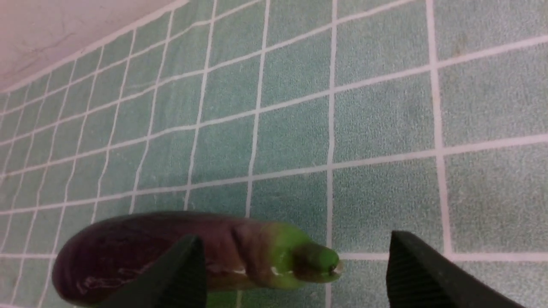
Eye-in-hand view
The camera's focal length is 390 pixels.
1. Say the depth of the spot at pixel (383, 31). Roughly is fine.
19 cm
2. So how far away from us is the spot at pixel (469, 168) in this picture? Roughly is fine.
14 cm
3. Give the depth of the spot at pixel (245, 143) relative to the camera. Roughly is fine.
22 cm
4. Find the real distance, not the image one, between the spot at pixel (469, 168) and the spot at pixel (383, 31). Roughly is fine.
8 cm
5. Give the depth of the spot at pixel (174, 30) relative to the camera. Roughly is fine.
30 cm
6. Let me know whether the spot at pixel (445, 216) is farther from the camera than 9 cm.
yep
